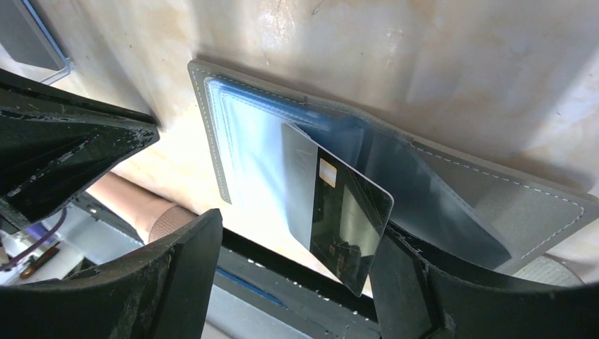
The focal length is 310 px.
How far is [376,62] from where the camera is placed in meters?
0.10

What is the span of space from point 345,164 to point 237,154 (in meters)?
0.07

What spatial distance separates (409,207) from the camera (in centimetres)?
12.7

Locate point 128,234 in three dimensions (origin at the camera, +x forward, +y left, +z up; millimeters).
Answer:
(414, 233, -86)

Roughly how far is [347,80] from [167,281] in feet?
0.29

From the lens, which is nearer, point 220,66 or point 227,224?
point 220,66

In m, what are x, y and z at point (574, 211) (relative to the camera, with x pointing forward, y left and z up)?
(0.099, -0.090, -0.013)

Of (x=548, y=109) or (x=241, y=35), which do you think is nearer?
(x=548, y=109)

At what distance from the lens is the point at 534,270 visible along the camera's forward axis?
0.410 feet

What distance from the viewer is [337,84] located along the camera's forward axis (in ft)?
0.37

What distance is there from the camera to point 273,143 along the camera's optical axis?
0.14 meters

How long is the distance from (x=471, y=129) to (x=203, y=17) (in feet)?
0.36

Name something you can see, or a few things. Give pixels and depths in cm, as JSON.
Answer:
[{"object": "wallet", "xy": [494, 205], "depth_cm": 11.0}, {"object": "card", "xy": [340, 212], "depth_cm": 12.8}]

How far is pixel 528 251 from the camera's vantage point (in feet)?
0.39

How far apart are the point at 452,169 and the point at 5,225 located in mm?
199

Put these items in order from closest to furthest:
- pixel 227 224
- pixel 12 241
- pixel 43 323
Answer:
1. pixel 43 323
2. pixel 227 224
3. pixel 12 241

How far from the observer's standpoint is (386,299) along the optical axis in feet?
0.36

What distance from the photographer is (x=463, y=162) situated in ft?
0.35
